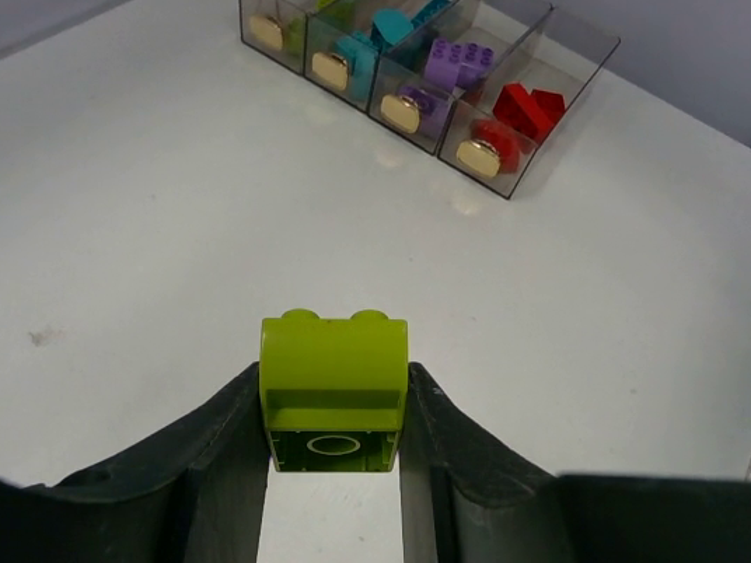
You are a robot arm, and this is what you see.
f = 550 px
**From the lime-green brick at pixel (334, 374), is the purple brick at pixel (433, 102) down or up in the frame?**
up

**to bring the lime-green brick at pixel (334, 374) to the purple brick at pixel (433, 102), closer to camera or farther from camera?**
farther

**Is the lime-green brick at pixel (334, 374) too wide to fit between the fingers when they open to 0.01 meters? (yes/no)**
Yes.

